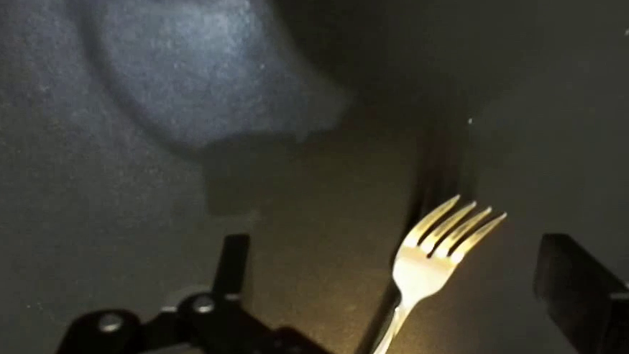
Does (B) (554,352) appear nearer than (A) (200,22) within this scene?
No

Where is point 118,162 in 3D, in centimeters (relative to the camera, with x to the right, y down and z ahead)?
(-7.5, -0.6, 20.2)

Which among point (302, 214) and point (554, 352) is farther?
point (554, 352)

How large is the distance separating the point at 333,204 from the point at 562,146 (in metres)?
0.09

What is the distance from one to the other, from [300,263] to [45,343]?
4.82 inches

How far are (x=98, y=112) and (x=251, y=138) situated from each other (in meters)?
0.06

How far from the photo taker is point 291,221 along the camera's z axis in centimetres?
21.4

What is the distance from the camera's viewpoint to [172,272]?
0.22m

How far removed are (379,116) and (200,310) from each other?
113 mm

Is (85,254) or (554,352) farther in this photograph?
(554,352)

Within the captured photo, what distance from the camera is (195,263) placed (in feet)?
0.72

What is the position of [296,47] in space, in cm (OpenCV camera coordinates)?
(-0.6, -4.5, 18.9)

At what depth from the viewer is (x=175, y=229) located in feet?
0.70

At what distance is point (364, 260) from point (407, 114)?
64 mm

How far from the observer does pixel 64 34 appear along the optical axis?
18.4 centimetres

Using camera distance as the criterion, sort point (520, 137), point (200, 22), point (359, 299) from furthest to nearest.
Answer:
point (359, 299)
point (520, 137)
point (200, 22)

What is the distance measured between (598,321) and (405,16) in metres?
0.11

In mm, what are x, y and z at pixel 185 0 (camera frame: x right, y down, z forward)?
(-44, -60, 182)

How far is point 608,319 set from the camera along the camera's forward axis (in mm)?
125

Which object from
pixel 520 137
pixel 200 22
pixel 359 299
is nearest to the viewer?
pixel 200 22

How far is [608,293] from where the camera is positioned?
0.13m

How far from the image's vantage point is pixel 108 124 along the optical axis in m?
0.20

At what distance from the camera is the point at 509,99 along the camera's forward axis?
19.9 centimetres
